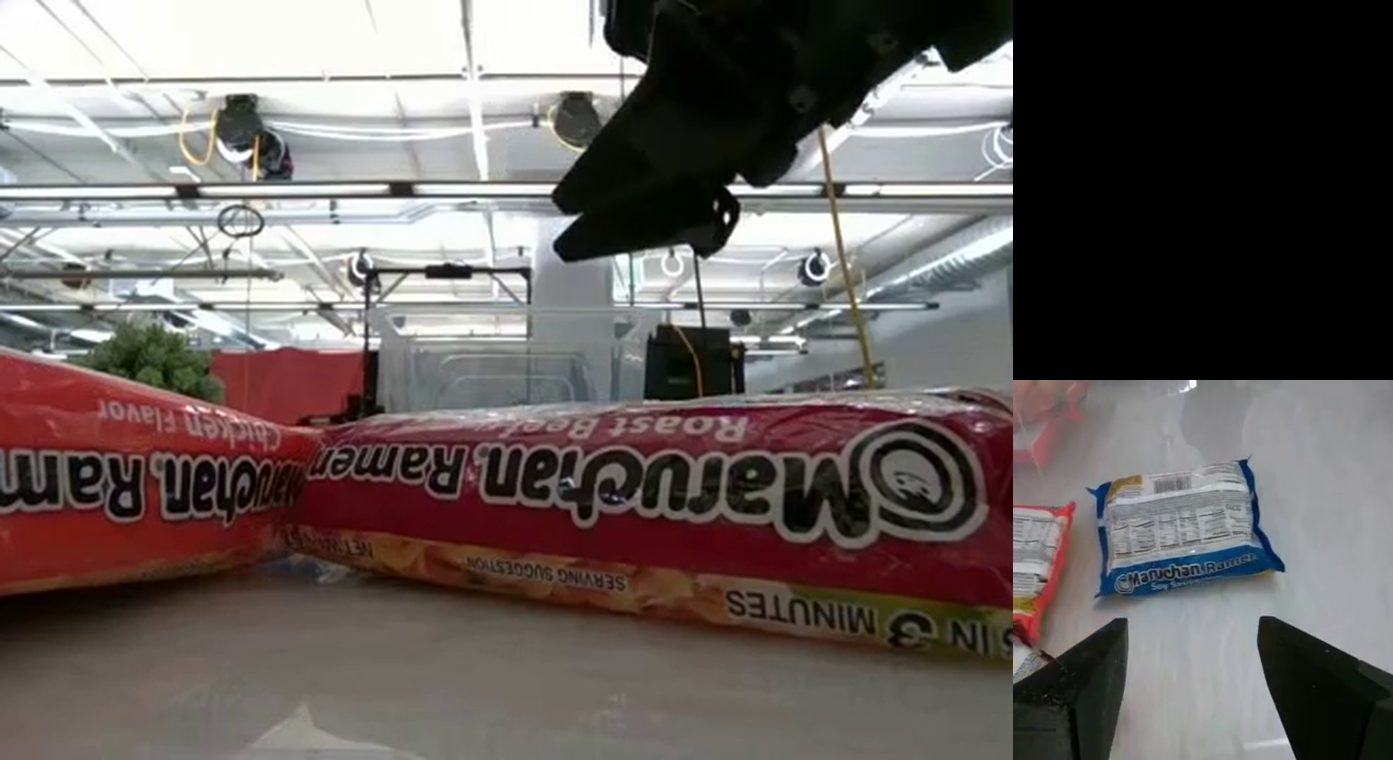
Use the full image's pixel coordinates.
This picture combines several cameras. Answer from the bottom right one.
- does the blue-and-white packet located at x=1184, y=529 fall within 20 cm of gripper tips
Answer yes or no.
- yes
